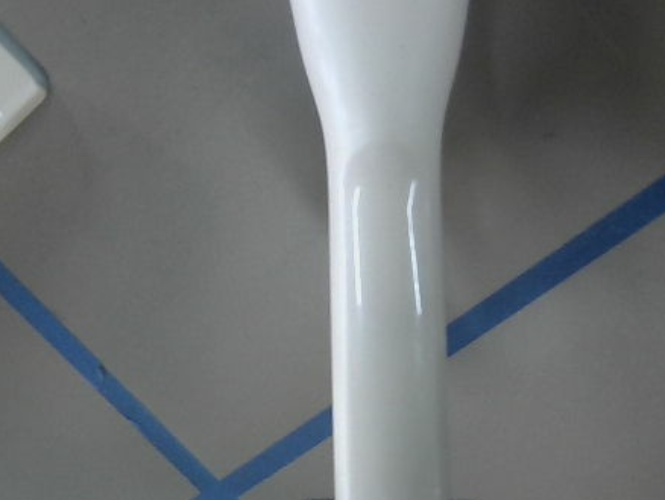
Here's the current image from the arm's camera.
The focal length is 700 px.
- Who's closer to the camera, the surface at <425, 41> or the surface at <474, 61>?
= surface at <425, 41>
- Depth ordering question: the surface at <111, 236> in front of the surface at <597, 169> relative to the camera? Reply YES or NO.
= NO
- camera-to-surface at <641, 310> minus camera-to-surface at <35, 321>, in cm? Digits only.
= -3.6
